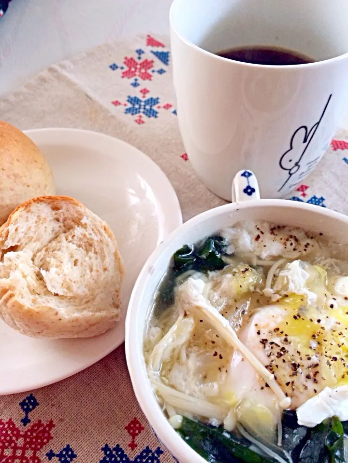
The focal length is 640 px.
- spatial distance the spot at pixel (x=177, y=398) to the black coffee in mug located at (x=265, y=56): 0.184 m
- depth to the black coffee in mug: 0.330 m
- the spot at pixel (x=177, y=398) camera range: 0.238 m
- sensor-to-spot at pixel (x=290, y=77) distance: 0.269 m
- the spot at pixel (x=232, y=143) z distance from camera: 0.301 m
- the spot at pixel (x=38, y=253) camera distance: 0.315 m
- measured distance the spot at pixel (x=290, y=77) to the spot at pixel (x=232, y=143): 0.046 m
